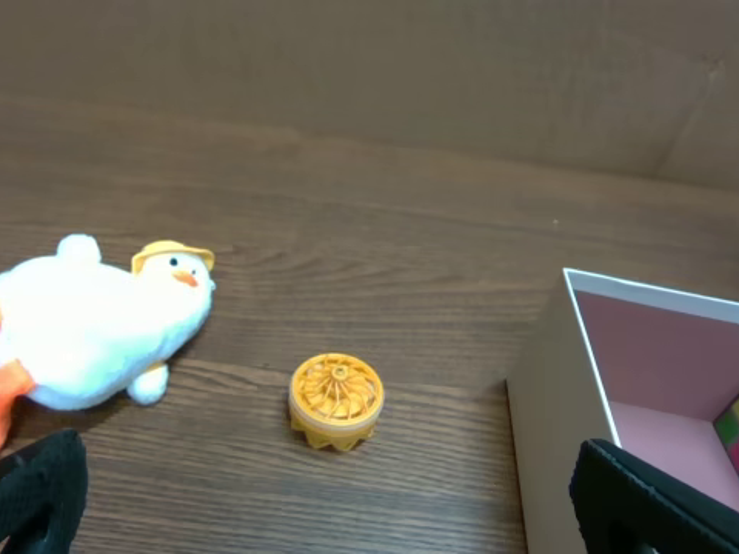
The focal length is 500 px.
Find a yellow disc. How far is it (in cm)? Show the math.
Pixel: (336, 385)
Endpoints: (337, 354), (337, 448)
Apparent size = 448 - 354 = 94 px
Actual size ≈ 5.4 cm
Depth = focal length × actual size / apparent size = 500 × 5.4 / 94 = 28.7 cm
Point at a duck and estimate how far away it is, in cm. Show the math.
Pixel: (79, 325)
Endpoints: (42, 258), (92, 406)
Apparent size = √((92 - 42)² + (406 - 258)²) = 156 px
Actual size ≈ 7.9 cm
Depth = focal length × actual size / apparent size = 500 × 7.9 / 156 = 25.3 cm
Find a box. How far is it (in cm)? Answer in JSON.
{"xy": [644, 353], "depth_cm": 29.0}
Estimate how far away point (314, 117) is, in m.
0.583
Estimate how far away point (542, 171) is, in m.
0.588
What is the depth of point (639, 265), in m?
0.454
